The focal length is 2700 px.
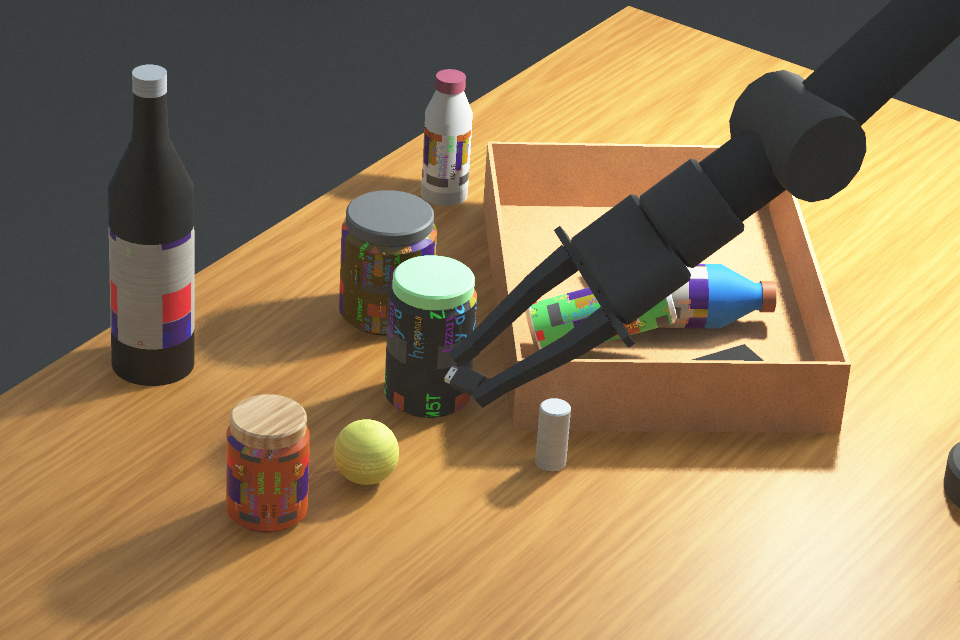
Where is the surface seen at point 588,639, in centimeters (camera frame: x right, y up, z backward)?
(8.8, -25.9, -218.9)

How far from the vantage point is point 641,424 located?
2437 mm

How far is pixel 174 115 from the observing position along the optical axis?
4.285 m

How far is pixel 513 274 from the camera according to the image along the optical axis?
8.699 feet

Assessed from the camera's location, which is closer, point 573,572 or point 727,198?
point 727,198

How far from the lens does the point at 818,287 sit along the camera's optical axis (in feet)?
8.330

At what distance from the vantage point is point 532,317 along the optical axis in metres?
2.498

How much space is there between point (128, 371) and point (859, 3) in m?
2.588

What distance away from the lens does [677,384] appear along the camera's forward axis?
2416 millimetres

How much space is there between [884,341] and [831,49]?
6.846 ft

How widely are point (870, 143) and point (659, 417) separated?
622 millimetres

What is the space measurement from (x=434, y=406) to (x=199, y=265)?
1535mm

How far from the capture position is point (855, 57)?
1.972m

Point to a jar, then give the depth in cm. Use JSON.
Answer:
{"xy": [267, 463], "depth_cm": 223.9}

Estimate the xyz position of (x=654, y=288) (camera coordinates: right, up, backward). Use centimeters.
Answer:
(12.7, 2.3, -196.4)

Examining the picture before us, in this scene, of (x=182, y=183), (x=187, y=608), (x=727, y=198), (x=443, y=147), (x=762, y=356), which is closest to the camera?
(x=727, y=198)

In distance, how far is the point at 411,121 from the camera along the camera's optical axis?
169.75 inches

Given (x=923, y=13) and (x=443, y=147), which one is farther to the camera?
(x=443, y=147)
